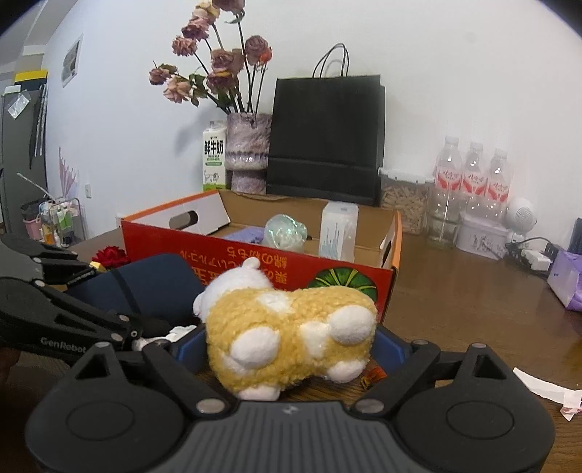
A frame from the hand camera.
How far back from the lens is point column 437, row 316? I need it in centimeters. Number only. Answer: 26.3
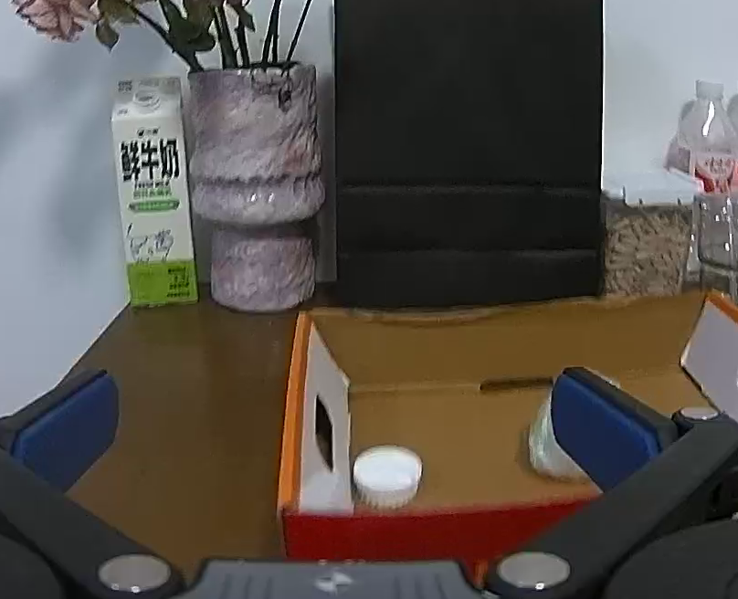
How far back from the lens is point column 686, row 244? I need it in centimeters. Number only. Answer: 65.1
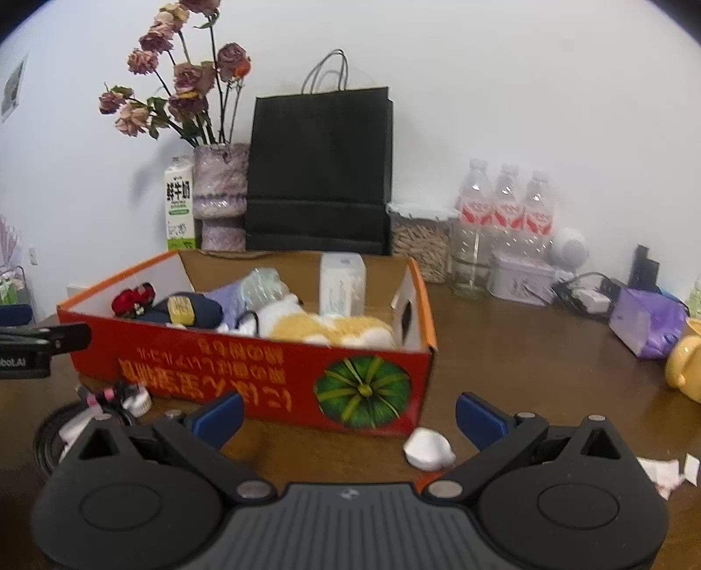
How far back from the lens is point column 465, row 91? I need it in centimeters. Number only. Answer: 48.4
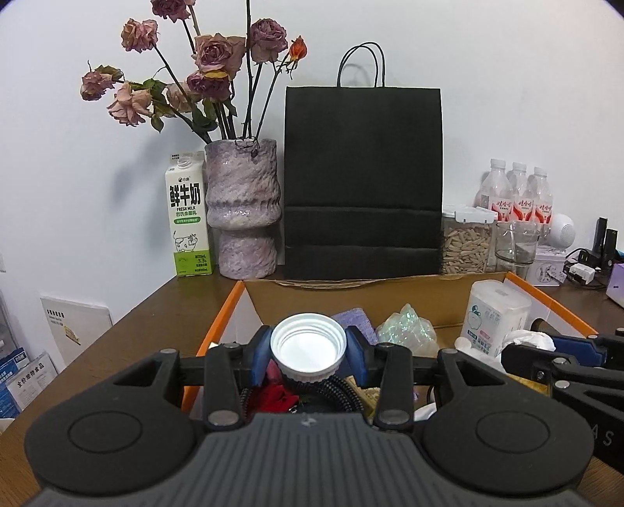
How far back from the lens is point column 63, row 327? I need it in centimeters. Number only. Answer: 76.4
